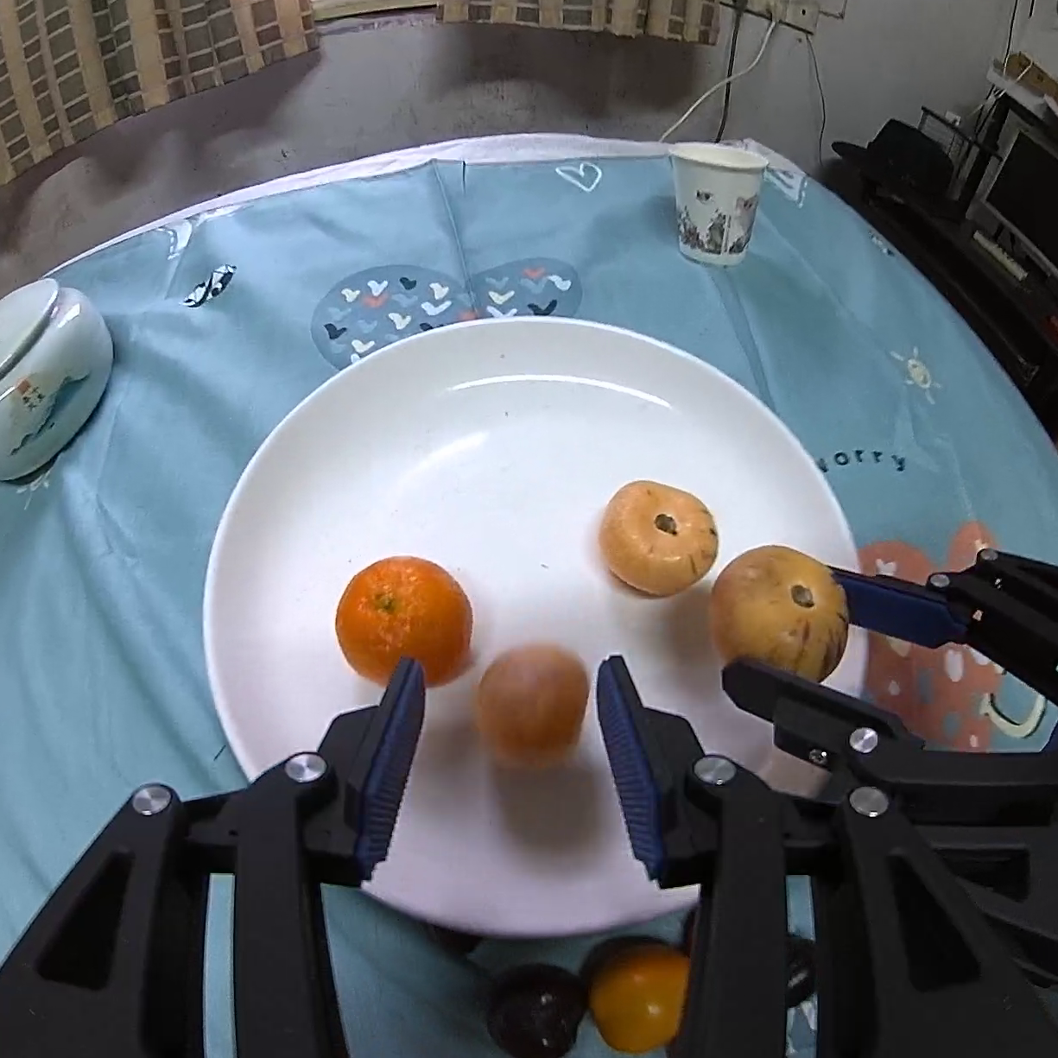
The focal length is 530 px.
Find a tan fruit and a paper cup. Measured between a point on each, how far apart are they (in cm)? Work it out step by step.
Tan fruit: at (659, 536), depth ≈ 18.7 cm
Paper cup: at (718, 204), depth ≈ 28.9 cm
Difference in the image plane ≈ 23.9 cm
Depth difference = 28.9 - 18.7 = 10.2 cm
Straight-line distance = √(difference in the image plane² + depth difference²) = √(23.9² + 10.2²) = 26.0 cm
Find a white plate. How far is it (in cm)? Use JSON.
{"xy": [510, 401], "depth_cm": 24.6}
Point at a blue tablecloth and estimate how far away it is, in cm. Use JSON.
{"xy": [122, 548], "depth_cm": 21.3}
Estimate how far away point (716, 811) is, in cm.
6.9
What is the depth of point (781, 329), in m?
0.296
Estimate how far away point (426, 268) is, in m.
0.317
